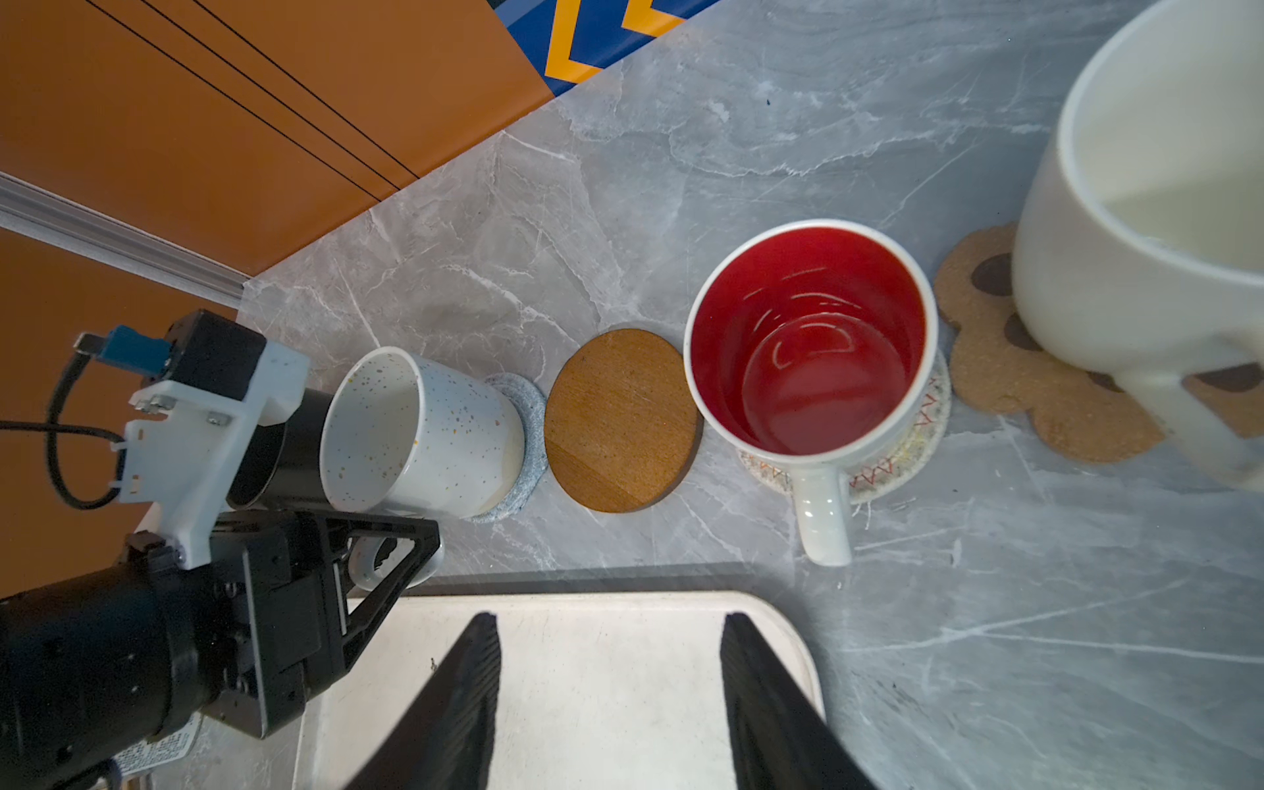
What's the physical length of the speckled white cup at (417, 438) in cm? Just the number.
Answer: 12.0
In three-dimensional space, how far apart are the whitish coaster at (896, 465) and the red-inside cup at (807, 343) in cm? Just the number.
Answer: 6.6
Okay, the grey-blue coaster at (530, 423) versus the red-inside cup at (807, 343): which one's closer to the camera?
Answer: red-inside cup
